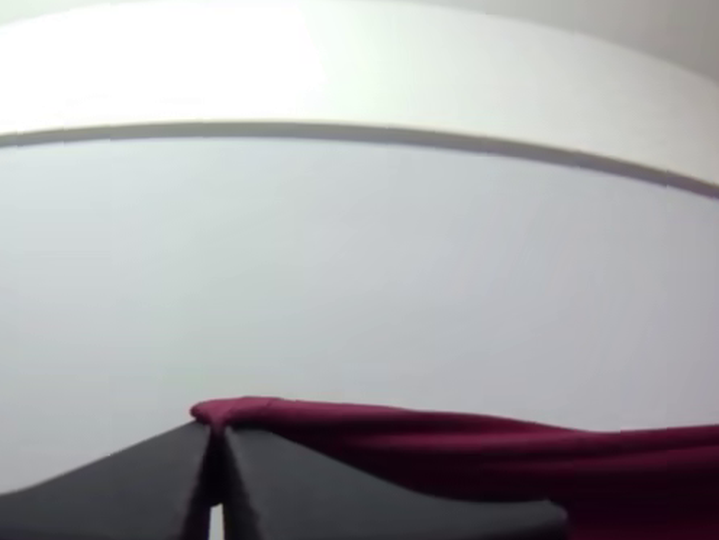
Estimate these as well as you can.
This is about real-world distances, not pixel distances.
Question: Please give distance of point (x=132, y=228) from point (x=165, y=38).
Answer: 44.7 centimetres

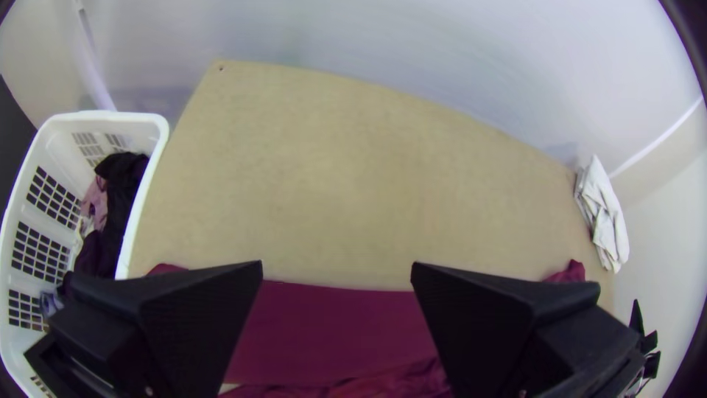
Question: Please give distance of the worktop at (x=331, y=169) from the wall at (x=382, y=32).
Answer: 28.4 centimetres

